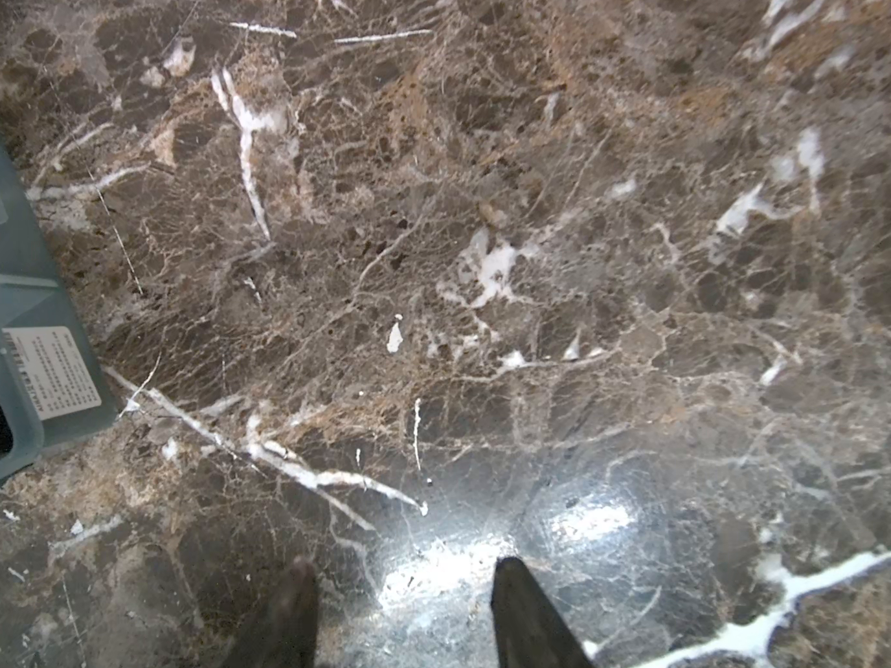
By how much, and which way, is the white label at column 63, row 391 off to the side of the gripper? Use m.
Left 0.136 m.
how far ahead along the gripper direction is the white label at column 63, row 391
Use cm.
8.1 cm.
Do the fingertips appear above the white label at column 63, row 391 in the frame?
No.
